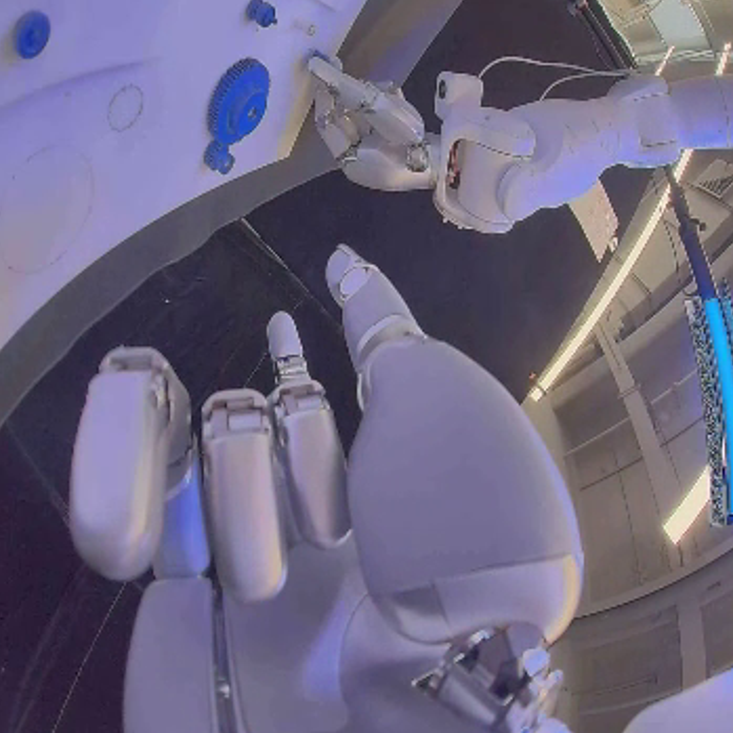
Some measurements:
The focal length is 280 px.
How far does pixel <250, 332> lie from the point of view of this shot (inches)? A rough figure will do. Answer: 31in
Is pixel <175, 208> further away from the camera than pixel <536, 326>? (Y/N) Answer: N
I want to know how far pixel <599, 295> is from pixel <282, 93>. Give it in inches. A rough figure will do. Answer: 110in
